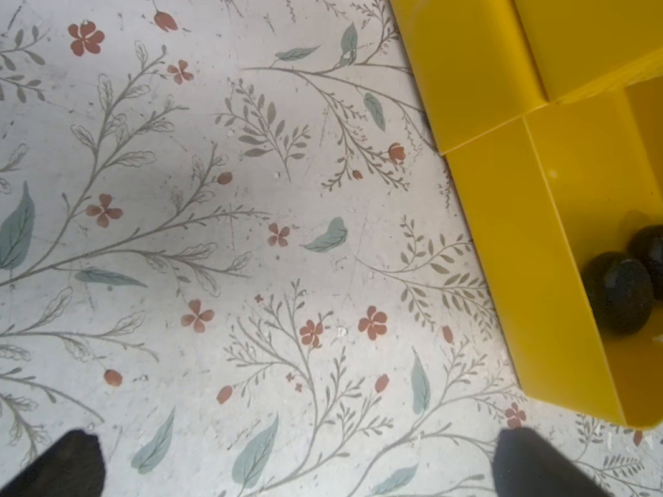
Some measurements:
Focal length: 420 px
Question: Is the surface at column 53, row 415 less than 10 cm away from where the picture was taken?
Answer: No

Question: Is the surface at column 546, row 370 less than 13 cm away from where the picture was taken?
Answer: No

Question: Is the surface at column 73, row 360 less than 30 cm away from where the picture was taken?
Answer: Yes

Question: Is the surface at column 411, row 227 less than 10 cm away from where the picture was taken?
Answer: No

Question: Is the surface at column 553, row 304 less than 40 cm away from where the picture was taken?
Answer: Yes

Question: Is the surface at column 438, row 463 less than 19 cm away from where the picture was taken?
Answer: No

